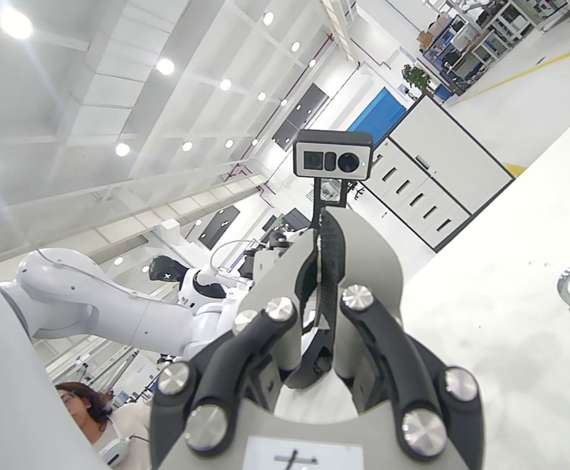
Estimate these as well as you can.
**Question:** Distance of point (226,89) from the lens in meters?
**Answer:** Approx. 4.86 m

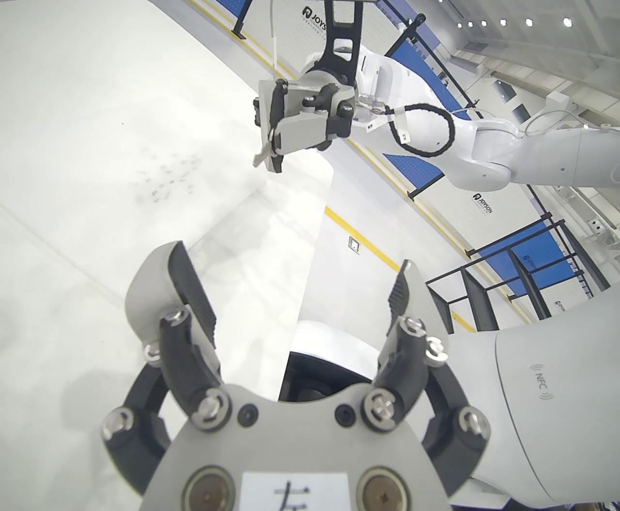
**Question:** Distance of point (117,306) from the lens in meters?
**Answer:** Approx. 0.20 m

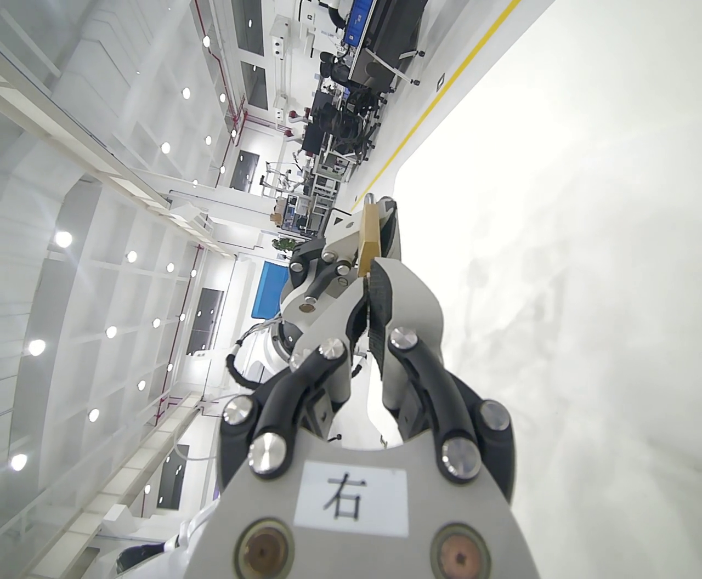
**Question:** Distance of the lock at (367,237) from the lens in meters?
**Answer:** Approx. 0.14 m

